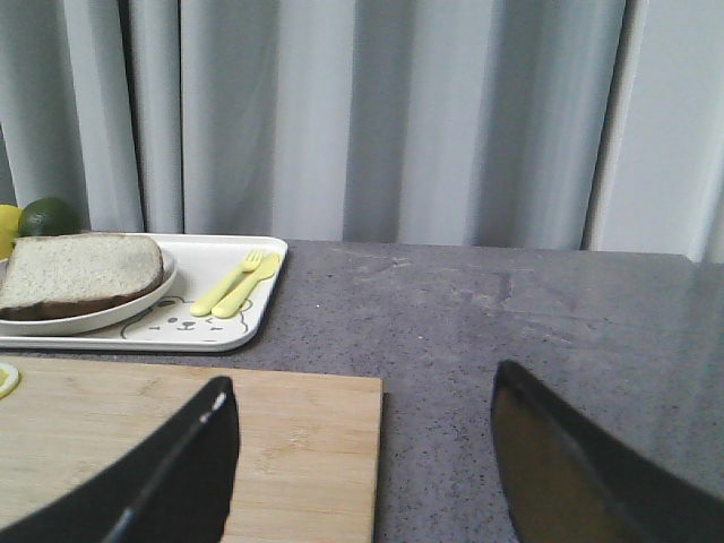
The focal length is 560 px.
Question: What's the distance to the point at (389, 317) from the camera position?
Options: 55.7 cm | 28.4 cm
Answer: 55.7 cm

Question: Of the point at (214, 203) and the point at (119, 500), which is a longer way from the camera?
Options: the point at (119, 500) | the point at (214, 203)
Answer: the point at (214, 203)

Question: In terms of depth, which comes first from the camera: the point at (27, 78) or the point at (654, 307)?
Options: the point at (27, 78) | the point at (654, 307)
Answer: the point at (654, 307)

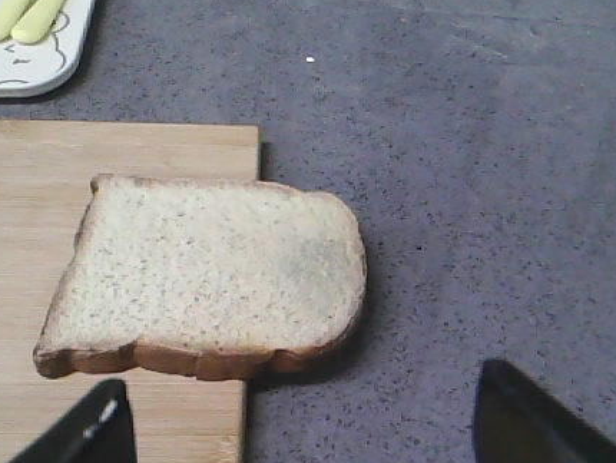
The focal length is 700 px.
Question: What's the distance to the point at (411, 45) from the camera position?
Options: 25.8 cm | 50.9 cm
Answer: 50.9 cm

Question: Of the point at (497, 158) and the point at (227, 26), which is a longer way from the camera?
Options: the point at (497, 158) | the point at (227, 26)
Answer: the point at (227, 26)

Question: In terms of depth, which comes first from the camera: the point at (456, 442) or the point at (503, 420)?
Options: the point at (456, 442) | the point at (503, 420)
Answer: the point at (503, 420)

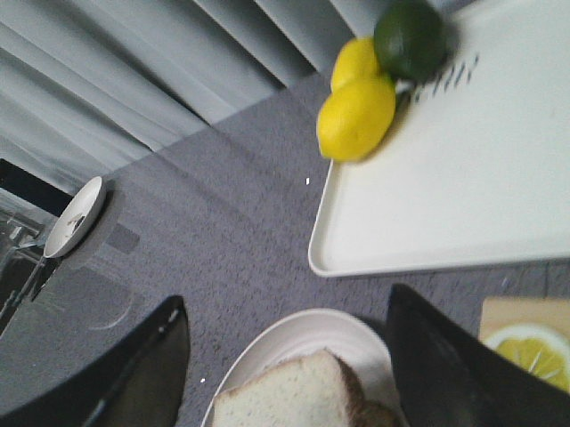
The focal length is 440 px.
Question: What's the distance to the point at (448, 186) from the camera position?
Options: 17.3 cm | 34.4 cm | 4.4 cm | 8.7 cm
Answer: 34.4 cm

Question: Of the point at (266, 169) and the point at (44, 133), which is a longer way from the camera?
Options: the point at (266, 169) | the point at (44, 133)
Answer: the point at (44, 133)

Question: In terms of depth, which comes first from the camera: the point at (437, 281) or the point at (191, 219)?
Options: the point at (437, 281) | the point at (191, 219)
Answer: the point at (437, 281)

